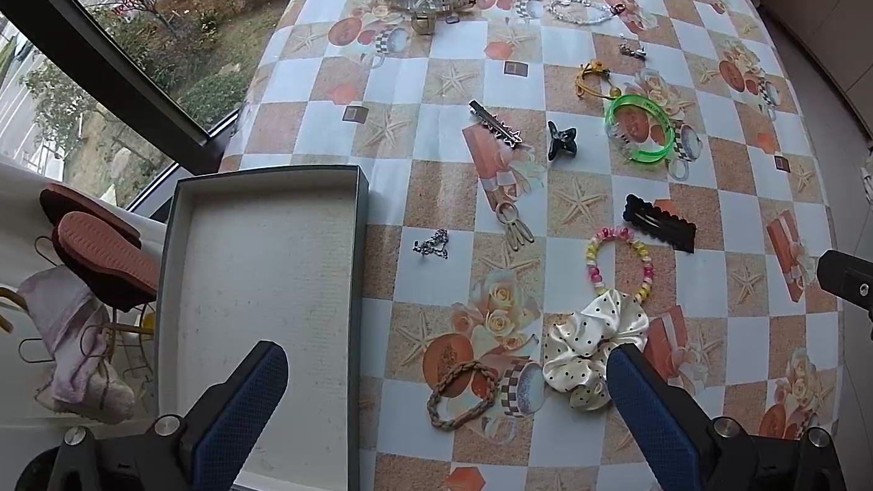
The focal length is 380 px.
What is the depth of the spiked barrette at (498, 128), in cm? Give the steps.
True span ≈ 6.2 cm
Edge pixels: (469, 107), (520, 145)
Span in the image = √((520 − 469)² + (145 − 107)²) = 64 px
Distance = focal length × true span / span in the image = 380 × 6.2 / 64 = 36.8 cm
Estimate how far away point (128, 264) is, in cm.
45.5
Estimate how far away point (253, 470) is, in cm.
27.6
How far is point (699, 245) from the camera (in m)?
0.313
